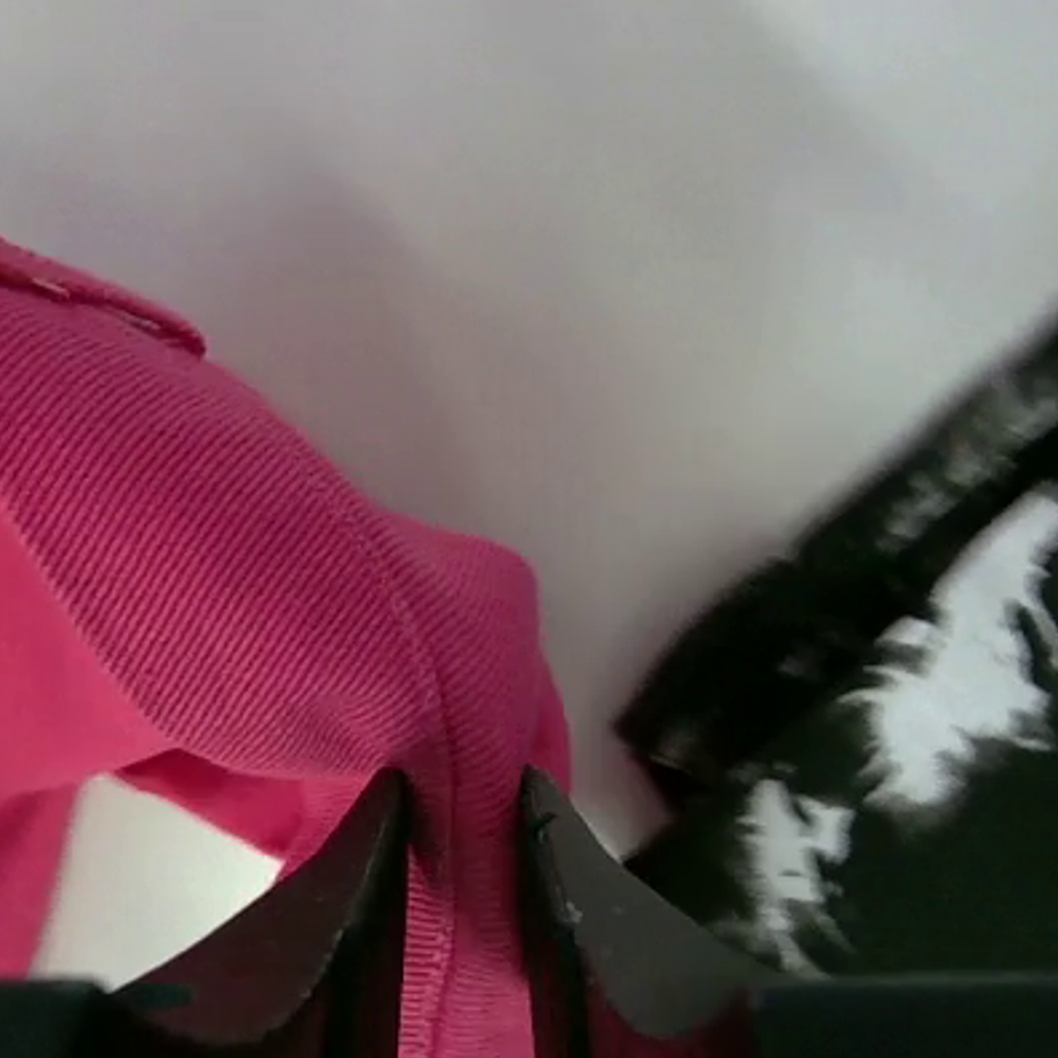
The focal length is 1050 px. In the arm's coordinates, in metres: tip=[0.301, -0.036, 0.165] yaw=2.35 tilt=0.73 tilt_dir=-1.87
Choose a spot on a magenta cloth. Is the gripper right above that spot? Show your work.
Magenta cloth: pixel (156, 535)
Where the gripper would land: (459, 789)
Offset right in the picture: about -0.032 m
Offset up in the picture: about 0.037 m
Picture right, in the arm's axes = (cos(yaw), sin(yaw)) = (cos(2.35), sin(2.35)) = (-0.703, 0.711)
Picture up, in the arm's axes = (-sin(yaw), cos(yaw)) = (-0.711, -0.703)
Move = offset right * picture right + offset up * picture up = -0.032 * (-0.703, 0.711) + 0.037 * (-0.711, -0.703) = (-0.004, -0.049) m
Target = tip + move = (0.301, -0.036) + (-0.004, -0.049) = (0.297, -0.085) m
Length of the move = sqrt((-0.004)^2 + (-0.049)^2) = 0.049 m
Lined up (within 0.02 m)? 0.049 >= 0.02, so no
